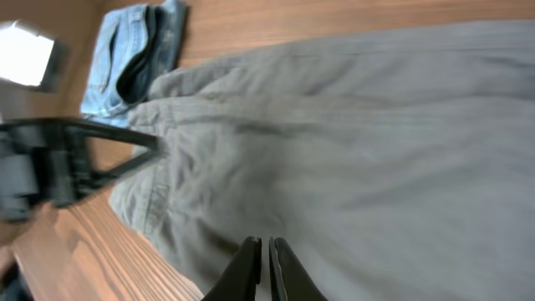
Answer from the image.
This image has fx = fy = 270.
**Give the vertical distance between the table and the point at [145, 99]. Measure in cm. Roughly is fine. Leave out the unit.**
2

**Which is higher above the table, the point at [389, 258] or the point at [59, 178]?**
point at [59, 178]

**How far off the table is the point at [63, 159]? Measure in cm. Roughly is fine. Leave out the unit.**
17

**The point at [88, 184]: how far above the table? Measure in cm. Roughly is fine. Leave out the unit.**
15

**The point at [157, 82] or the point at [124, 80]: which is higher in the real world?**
point at [124, 80]

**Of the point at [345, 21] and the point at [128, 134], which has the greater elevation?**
point at [128, 134]

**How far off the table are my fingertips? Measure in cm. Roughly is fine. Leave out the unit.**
16

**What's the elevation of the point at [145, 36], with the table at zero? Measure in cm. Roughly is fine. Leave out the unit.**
5

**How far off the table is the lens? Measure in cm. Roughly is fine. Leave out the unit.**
25

